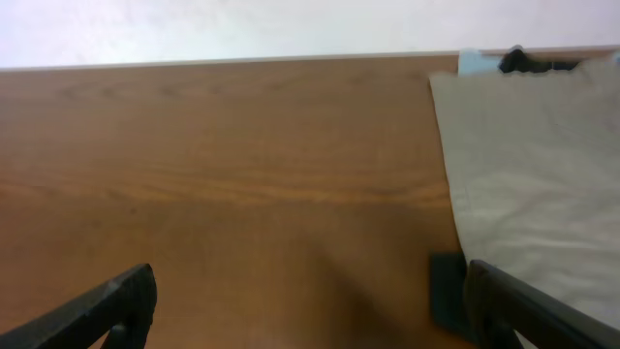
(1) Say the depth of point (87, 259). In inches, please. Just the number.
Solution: 12.0
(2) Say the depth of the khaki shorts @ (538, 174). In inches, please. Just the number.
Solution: 12.6
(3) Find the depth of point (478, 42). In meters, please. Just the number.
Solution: 0.523
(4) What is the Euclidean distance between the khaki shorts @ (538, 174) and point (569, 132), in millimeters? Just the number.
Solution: 90
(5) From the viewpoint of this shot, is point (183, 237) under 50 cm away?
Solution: yes
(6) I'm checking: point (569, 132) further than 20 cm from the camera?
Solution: yes
